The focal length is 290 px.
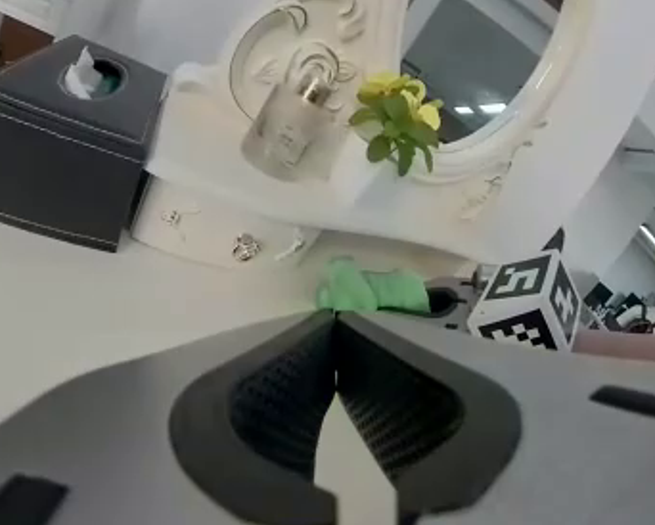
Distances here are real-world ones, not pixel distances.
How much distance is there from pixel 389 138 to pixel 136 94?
9.37 inches

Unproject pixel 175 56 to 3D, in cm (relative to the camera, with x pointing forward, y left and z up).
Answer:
(98.9, 71.4, 88.8)

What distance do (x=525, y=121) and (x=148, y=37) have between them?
1.583 metres

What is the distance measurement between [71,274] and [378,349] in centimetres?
20.9

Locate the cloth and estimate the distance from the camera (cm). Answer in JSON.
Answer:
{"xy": [370, 292], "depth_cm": 32.9}

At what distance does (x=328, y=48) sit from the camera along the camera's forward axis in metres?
0.246

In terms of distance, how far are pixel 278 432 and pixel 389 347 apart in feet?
0.139

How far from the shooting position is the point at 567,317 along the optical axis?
20.7 centimetres

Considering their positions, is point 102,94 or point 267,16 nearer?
point 102,94

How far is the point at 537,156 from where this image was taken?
586 millimetres

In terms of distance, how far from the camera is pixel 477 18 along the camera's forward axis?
2020mm

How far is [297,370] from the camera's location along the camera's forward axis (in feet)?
0.310

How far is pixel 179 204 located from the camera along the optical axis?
0.207 m

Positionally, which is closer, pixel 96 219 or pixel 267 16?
pixel 96 219

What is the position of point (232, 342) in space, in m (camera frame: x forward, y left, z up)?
(0.091, 0.029, -0.026)

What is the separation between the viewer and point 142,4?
0.881m

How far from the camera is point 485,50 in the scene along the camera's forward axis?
2199mm
